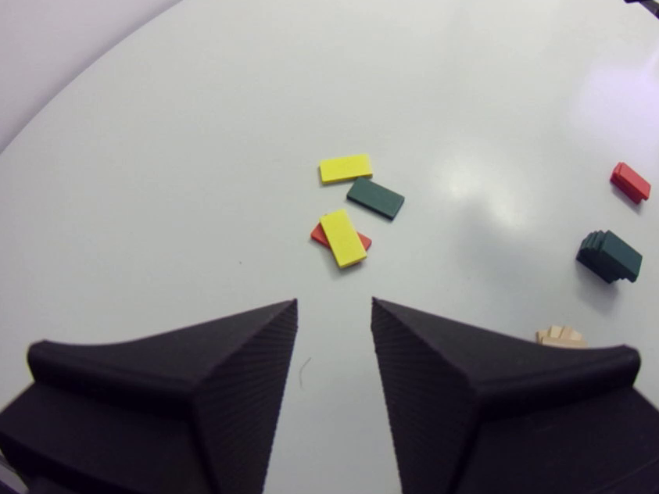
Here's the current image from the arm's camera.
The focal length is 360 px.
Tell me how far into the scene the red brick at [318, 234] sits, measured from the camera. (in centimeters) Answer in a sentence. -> The red brick at [318, 234] sits 26.6 cm from the camera.
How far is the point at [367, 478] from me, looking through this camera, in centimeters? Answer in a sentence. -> Measured from the camera, the point at [367, 478] is 19.8 cm away.
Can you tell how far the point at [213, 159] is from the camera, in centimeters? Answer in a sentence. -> In camera coordinates, the point at [213, 159] has a depth of 31.1 cm.
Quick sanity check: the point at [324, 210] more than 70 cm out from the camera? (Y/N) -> N
